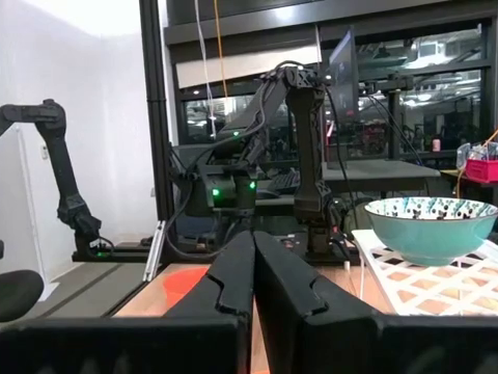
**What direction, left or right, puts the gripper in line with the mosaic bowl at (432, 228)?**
right

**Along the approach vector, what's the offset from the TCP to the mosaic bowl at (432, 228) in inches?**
7.5 inches

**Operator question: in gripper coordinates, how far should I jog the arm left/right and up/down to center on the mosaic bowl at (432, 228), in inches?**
right: 7.4 inches and down: 3.6 inches

